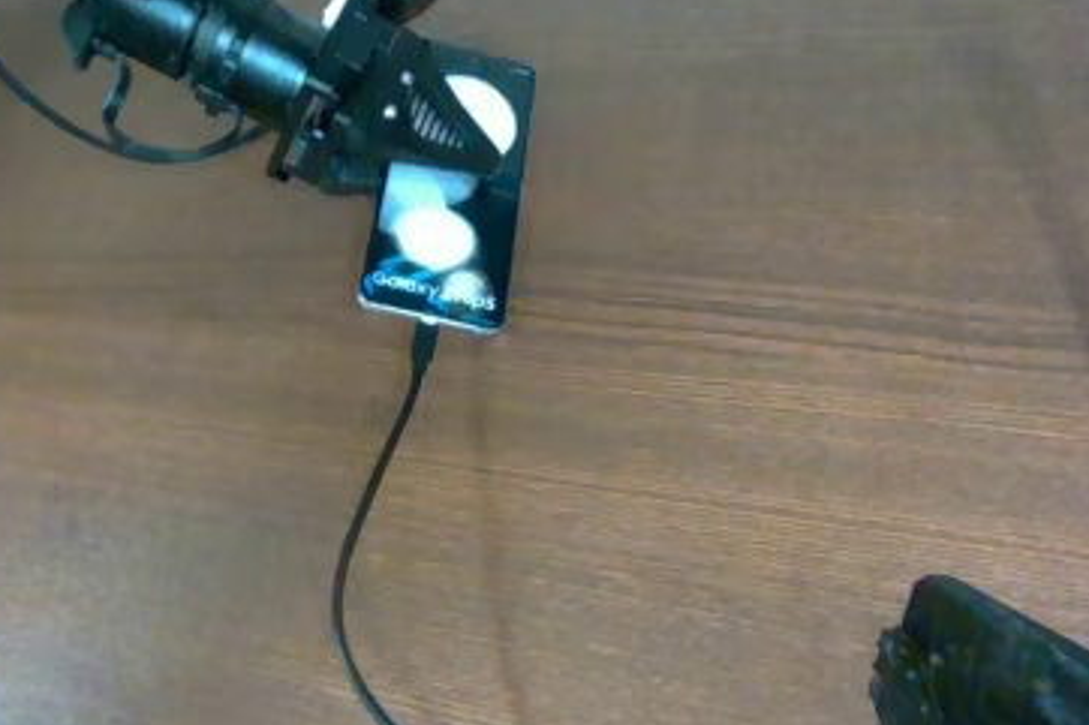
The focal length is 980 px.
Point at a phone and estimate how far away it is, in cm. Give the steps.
Position in the image: (434, 278)
Edge pixels: (390, 173), (519, 202)
Apparent size = sqrt((519 - 390)**2 + (202 - 173)**2) = 132 px
Physical size ~ 6.8 cm
Distance from the camera = focal length * physical size / apparent size = 980 * 6.8 / 132 = 50.5 cm
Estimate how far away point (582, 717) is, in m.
0.369
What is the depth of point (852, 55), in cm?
48.7
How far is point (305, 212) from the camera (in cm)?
55.2
